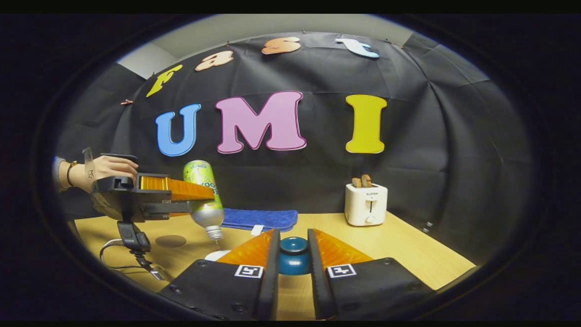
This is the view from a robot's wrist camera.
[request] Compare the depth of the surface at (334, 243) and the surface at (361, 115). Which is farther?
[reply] The surface at (361, 115)
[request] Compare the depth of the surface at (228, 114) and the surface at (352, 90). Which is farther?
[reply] The surface at (228, 114)
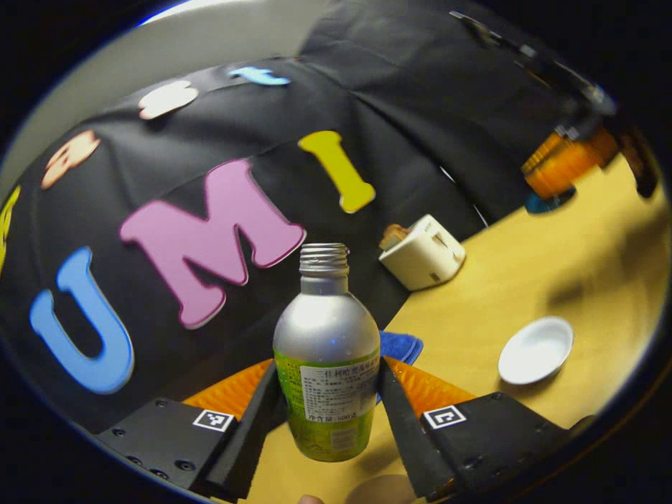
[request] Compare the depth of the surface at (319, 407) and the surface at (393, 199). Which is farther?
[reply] The surface at (393, 199)
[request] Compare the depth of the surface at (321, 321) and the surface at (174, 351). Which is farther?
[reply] The surface at (174, 351)
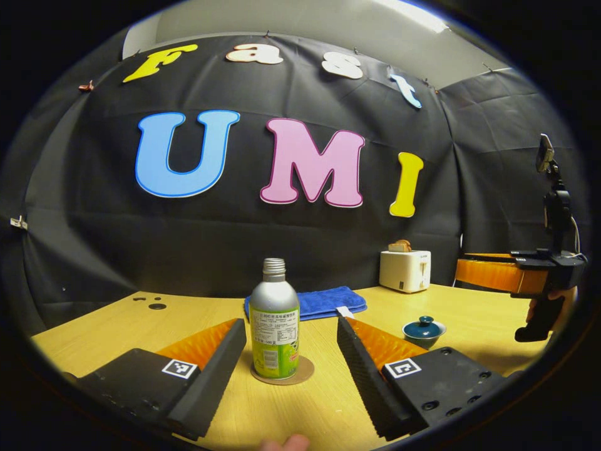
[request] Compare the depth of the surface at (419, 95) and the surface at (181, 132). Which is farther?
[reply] The surface at (419, 95)
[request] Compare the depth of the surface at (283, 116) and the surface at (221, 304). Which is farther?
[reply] The surface at (283, 116)
